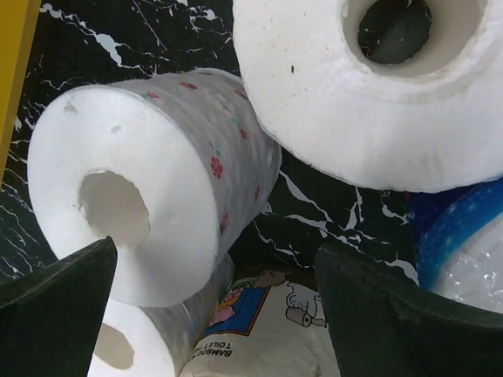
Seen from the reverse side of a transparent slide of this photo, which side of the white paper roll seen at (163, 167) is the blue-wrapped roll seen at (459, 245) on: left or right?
left
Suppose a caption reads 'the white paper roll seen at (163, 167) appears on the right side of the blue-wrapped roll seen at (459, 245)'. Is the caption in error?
yes
